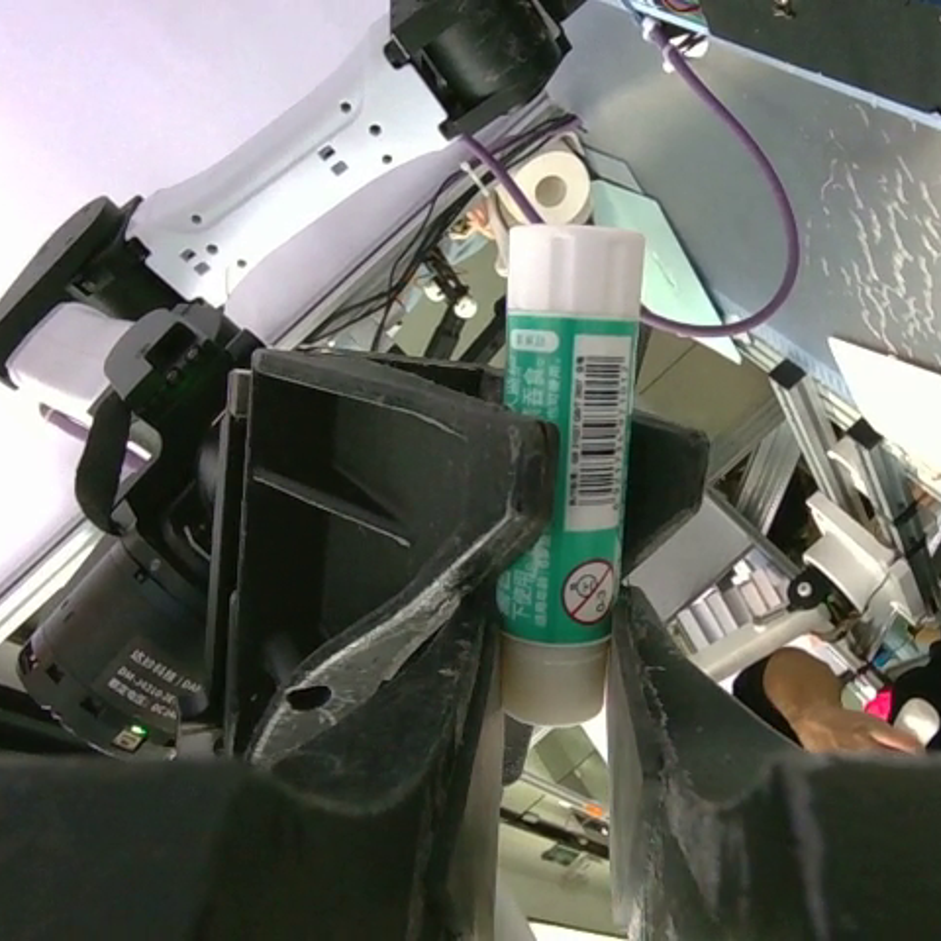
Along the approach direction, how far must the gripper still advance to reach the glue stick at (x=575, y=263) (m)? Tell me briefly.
About 0.010 m along the axis.
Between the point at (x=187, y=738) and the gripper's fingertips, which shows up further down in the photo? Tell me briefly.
In the photo, the point at (x=187, y=738) appears further down.
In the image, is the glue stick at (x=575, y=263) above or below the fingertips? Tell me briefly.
The glue stick at (x=575, y=263) appears above the fingertips in the image.
